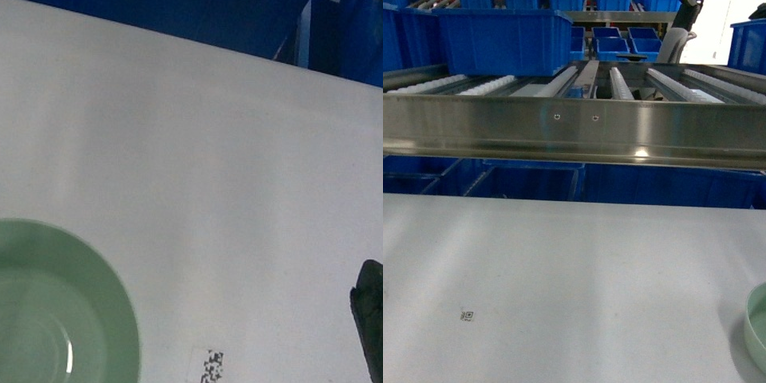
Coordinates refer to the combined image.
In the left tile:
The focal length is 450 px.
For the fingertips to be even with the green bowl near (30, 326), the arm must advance 0.086 m.
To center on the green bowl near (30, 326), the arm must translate left.
